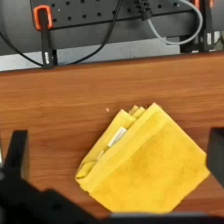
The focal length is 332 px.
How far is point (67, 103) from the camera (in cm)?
56.9
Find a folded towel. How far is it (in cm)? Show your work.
Position in the image: (149, 165)
Edge pixels: (102, 205), (179, 127)
Apparent span = sqrt((179 - 102)^2 + (205 - 127)^2) = 110 px
Real span ≈ 18.8 cm
Depth = focal length * real span / apparent span = 332 * 18.8 / 110 = 56.7 cm
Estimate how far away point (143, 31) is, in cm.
57.3
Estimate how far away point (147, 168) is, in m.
0.568
